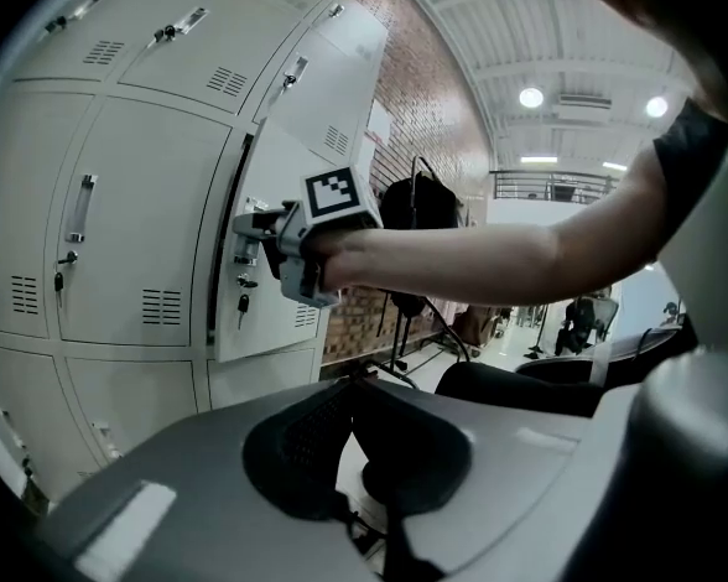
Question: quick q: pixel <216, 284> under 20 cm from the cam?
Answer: no

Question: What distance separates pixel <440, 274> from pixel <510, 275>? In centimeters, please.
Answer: roughly 6.2 cm

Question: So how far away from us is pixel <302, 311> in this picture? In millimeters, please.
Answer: roughly 396 mm

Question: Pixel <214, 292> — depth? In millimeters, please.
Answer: roughly 270 mm

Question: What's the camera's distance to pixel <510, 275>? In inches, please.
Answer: roughly 5.4 in

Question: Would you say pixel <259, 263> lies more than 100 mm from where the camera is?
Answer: yes

